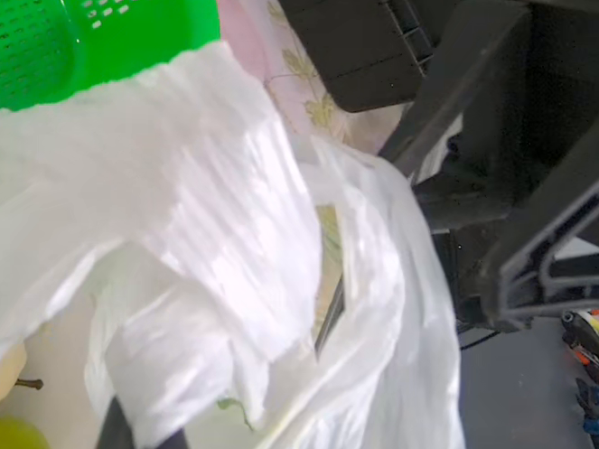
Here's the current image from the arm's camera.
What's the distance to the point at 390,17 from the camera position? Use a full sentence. From where the picture was taken, the point at 390,17 is about 0.524 m away.
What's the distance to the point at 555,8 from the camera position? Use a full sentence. From where the picture was taken, the point at 555,8 is about 0.190 m away.
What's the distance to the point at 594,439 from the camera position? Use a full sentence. From where the picture was taken, the point at 594,439 is about 0.945 m away.
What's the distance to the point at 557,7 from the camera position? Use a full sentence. From where the picture was taken, the point at 557,7 is about 0.189 m away.
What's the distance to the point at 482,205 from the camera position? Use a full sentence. From where the picture was taken, the point at 482,205 is about 0.210 m away.
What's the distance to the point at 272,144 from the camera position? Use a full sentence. From where the picture was taken, the point at 272,144 is about 0.120 m away.
